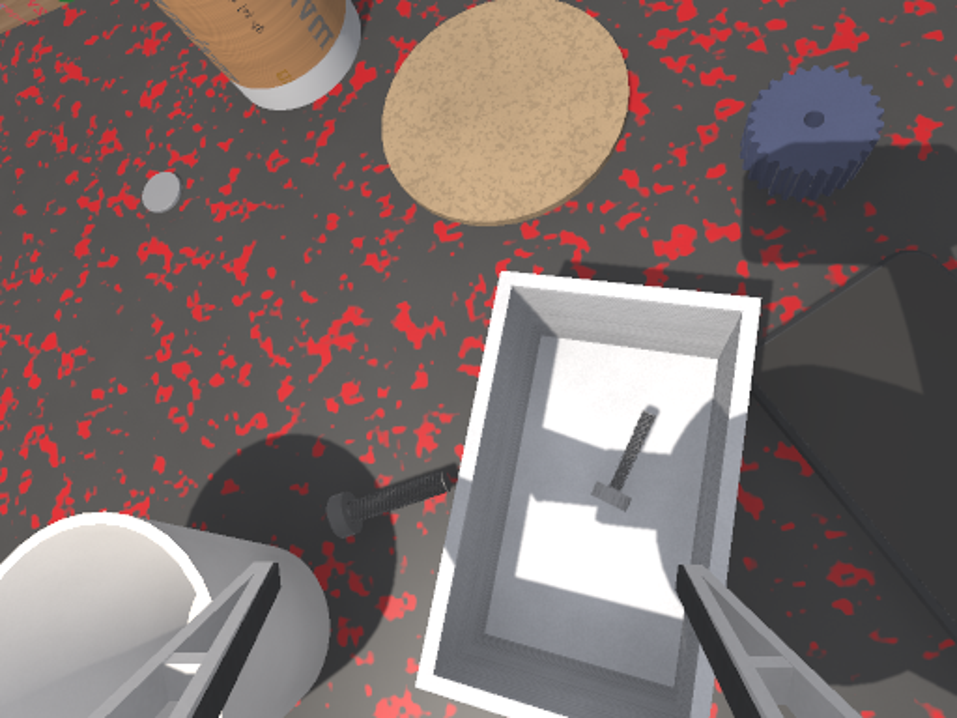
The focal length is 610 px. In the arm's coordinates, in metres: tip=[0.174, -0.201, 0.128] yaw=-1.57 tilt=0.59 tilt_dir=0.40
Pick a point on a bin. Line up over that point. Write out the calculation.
Bin: pixel (535, 528)
Spot straight below the gripper: (551, 545)
Offset right in the picture ~ -0.006 m
Offset up in the picture ~ 0.005 m
Picture right, in the arm's axes = (cos(yaw), sin(yaw)) = (cos(-1.57), sin(-1.57)) = (0.001, -1.000)
Picture up, in the arm's axes = (-sin(yaw), cos(yaw)) = (1.000, 0.001)
Move = offset right * picture right + offset up * picture up = -0.006 * (0.001, -1.000) + 0.005 * (1.000, 0.001) = (0.005, 0.006) m
Goal = tip + move = (0.174, -0.201) + (0.005, 0.006) = (0.179, -0.195) m
Length of the move = sqrt(0.005**2 + 0.006**2) = 0.008 m
Already lined up (within 0.02 m)? 0.008 < 0.02, so yes
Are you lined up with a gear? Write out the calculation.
Gear: pixel (810, 133)
Spot straight below the gripper: (551, 545)
Offset right in the picture ~ 0.088 m
Offset up in the picture ~ 0.129 m
Picture right, in the arm's axes = (cos(yaw), sin(yaw)) = (cos(-1.57), sin(-1.57)) = (0.001, -1.000)
Picture up, in the arm's axes = (-sin(yaw), cos(yaw)) = (1.000, 0.001)
Move = offset right * picture right + offset up * picture up = 0.088 * (0.001, -1.000) + 0.129 * (1.000, 0.001) = (0.129, -0.088) m
Goal = tip + move = (0.174, -0.201) + (0.129, -0.088) = (0.303, -0.289) m
Length of the move = sqrt(0.129**2 + (-0.088)**2) = 0.156 m
Lined up (within 0.02 m)? 0.156 >= 0.02, so no
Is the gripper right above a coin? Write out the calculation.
Coin: pixel (161, 191)
Spot straight below the gripper: (551, 545)
Offset right in the picture ~ -0.177 m
Offset up in the picture ~ 0.152 m
Picture right, in the arm's axes = (cos(yaw), sin(yaw)) = (cos(-1.57), sin(-1.57)) = (0.001, -1.000)
Picture up, in the arm's axes = (-sin(yaw), cos(yaw)) = (1.000, 0.001)
Move = offset right * picture right + offset up * picture up = -0.177 * (0.001, -1.000) + 0.152 * (1.000, 0.001) = (0.152, 0.177) m
Goal = tip + move = (0.174, -0.201) + (0.152, 0.177) = (0.326, -0.024) m
Length of the move = sqrt(0.152**2 + 0.177**2) = 0.233 m
Lined up (within 0.02 m)? 0.233 >= 0.02, so no
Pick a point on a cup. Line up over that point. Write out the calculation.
Cup: pixel (131, 603)
Spot straight below the gripper: (551, 545)
Offset right in the picture ~ -0.138 m
Offset up in the picture ~ -0.020 m
Picture right, in the arm's axes = (cos(yaw), sin(yaw)) = (cos(-1.57), sin(-1.57)) = (0.001, -1.000)
Picture up, in the arm's axes = (-sin(yaw), cos(yaw)) = (1.000, 0.001)
Move = offset right * picture right + offset up * picture up = -0.138 * (0.001, -1.000) + (-0.020) * (1.000, 0.001) = (-0.020, 0.138) m
Goal = tip + move = (0.174, -0.201) + (-0.020, 0.138) = (0.154, -0.063) m
Length of the move = sqrt((-0.020)**2 + 0.138**2) = 0.139 m
Already lined up (within 0.02 m)? 0.139 >= 0.02, so no
